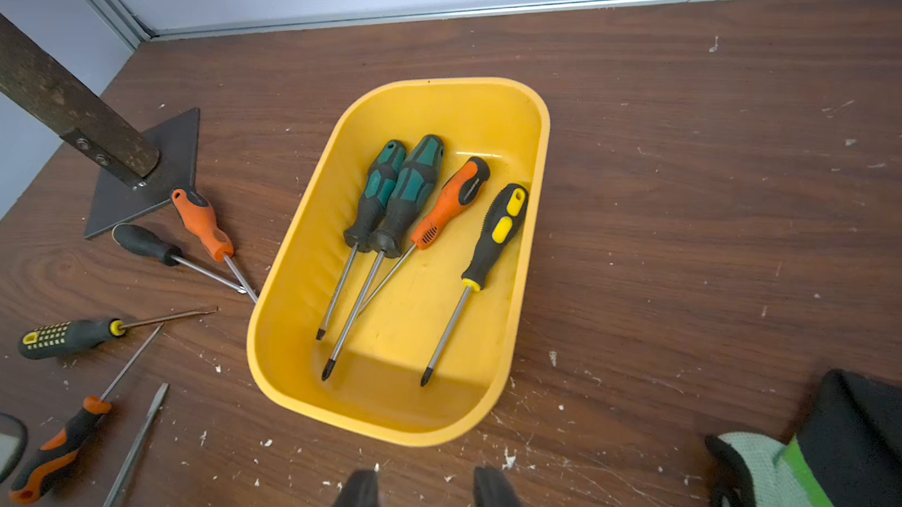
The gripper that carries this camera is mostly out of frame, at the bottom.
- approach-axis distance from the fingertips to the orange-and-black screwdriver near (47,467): 13.6 centimetres
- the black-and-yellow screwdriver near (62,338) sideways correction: left 33.7 centimetres
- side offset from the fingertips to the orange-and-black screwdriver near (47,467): left 29.3 centimetres
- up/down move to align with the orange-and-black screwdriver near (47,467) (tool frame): down 16.6 centimetres
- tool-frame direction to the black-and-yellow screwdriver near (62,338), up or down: down
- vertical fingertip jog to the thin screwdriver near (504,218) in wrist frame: up 0.3 centimetres
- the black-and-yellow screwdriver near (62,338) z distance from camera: 35.1 centimetres
